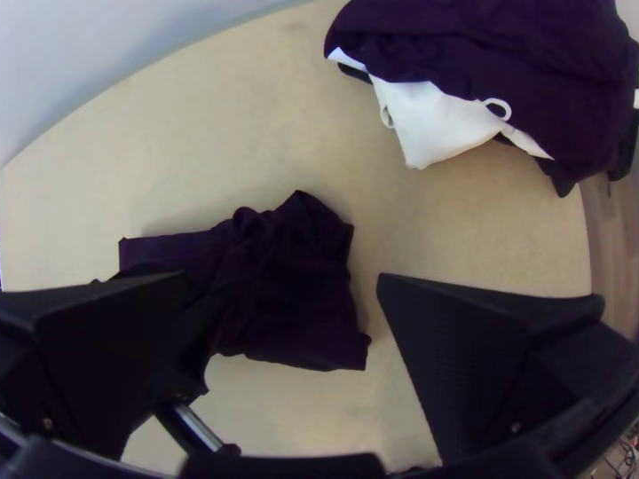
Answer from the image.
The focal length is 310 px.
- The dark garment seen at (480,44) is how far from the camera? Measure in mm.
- 172 mm
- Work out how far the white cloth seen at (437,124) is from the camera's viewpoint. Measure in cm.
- 23 cm
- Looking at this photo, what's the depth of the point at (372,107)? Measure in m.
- 0.32 m
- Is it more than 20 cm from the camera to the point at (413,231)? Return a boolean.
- True
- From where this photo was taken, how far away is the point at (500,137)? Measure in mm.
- 282 mm
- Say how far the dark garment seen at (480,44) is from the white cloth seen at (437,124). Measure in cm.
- 8 cm
